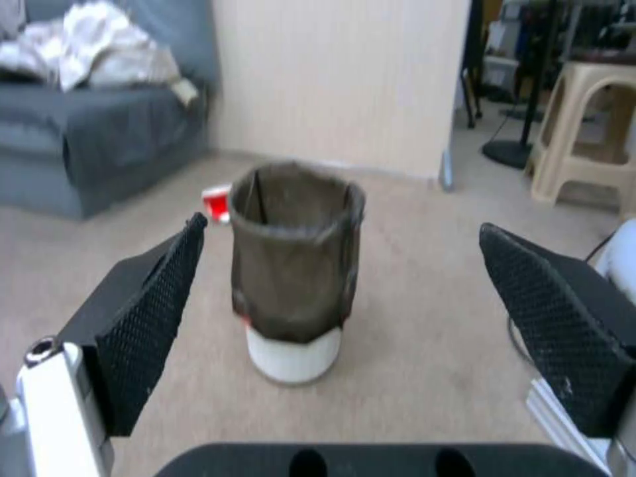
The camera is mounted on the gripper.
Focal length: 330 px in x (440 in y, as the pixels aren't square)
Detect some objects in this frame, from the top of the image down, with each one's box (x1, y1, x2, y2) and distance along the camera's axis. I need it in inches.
1. gray sofa: [0, 0, 217, 219], 38.1 in
2. beige partition panel: [211, 0, 468, 178], 58.1 in
3. white cloth: [0, 1, 180, 91], 46.7 in
4. beige plastic stool: [526, 55, 636, 217], 52.5 in
5. black round base stand: [482, 140, 531, 169], 70.1 in
6. red and white box: [201, 184, 231, 224], 42.8 in

